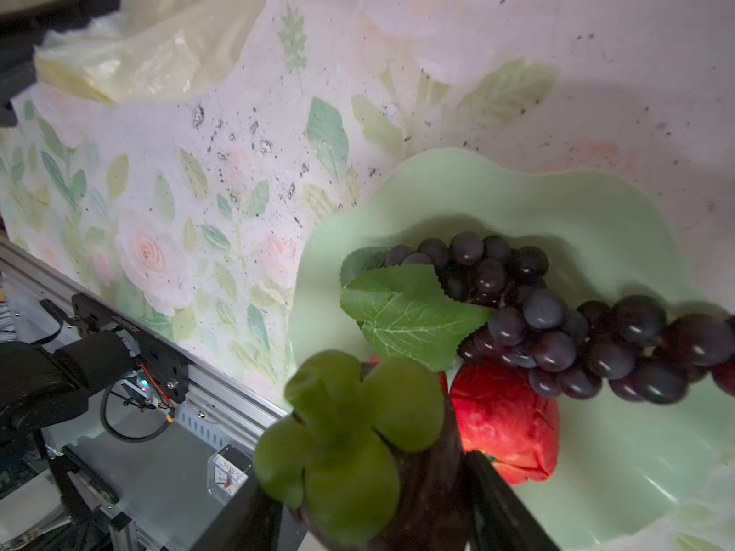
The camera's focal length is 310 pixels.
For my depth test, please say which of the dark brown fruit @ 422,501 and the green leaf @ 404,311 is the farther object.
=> the green leaf
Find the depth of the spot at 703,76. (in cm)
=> roughly 14.5 centimeters
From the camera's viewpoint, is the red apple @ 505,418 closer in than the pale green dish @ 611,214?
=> no
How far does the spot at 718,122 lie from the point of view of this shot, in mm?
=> roughly 146 millimeters
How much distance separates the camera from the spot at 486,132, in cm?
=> roughly 18.5 centimeters
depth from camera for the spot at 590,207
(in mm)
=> roughly 134 millimeters
